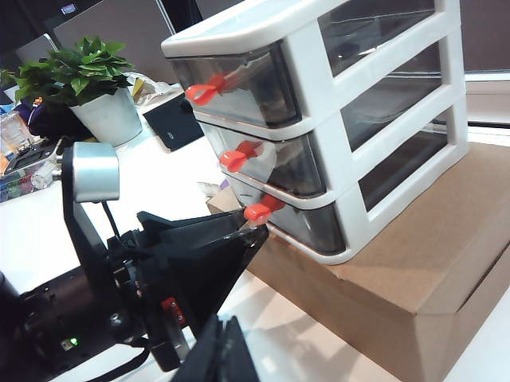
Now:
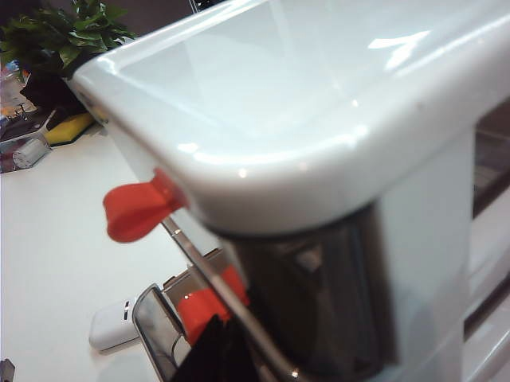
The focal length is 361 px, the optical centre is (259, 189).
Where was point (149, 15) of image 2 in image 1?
[135, 53]
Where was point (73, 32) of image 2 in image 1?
[82, 65]
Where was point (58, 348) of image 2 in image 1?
hidden
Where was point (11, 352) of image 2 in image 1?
hidden
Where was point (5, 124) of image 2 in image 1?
[15, 157]
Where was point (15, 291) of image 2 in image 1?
[66, 266]
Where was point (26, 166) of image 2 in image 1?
[44, 186]
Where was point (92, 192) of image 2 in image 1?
hidden
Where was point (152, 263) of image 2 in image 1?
hidden
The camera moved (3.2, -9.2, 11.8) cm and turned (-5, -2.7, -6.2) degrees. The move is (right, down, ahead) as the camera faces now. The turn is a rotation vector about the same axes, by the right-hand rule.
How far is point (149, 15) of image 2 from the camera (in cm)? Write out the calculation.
Same point in image 1: (135, 53)
Lens distortion: small
Corrected for the turn = (135, 53) rotated by (5, 2.7, 6.2) degrees = (167, 6)
Disparity in x = 167 - 149 = 18 px
Pixels from centre = 167 - 259 = -92 px
Depth = (focal length · move right - pixels from centre · move ahead) / disparity = (361 · 3.2 - (-92) · 11.8) / 18 = (1155.2 - (-1085.6)) / 18 = 2240.8 / 18 = 124.5 cm
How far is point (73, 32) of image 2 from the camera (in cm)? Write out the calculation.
Same point in image 1: (82, 65)
Lens distortion: small
Corrected for the turn = (82, 65) rotated by (5, 2.7, 6.2) degrees = (113, 14)
Disparity in x = 113 - 73 = 40 px
Pixels from centre = 113 - 259 = -146 px
Depth = (focal length · move right - pixels from centre · move ahead) / disparity = (361 · 3.2 - (-146) · 11.8) / 40 = (1155.2 - (-1722.8)) / 40 = 2878 / 40 = 72.0 cm
